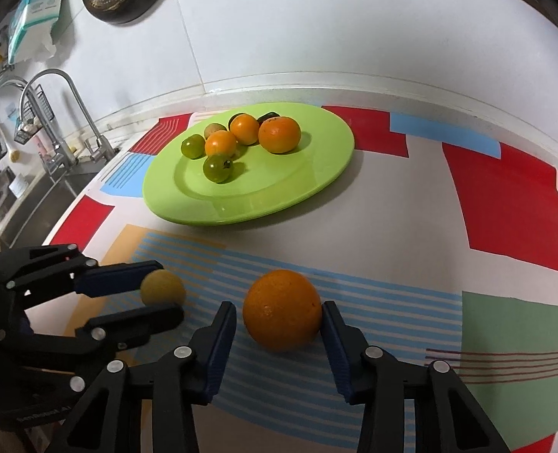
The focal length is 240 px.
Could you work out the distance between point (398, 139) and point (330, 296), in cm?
20.1 cm.
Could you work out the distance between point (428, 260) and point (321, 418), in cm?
11.9 cm.
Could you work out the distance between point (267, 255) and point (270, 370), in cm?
7.6 cm.
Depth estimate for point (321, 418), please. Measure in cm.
8.8 cm.
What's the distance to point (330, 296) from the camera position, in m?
0.134 m.
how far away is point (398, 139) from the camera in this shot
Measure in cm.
23.1 cm.
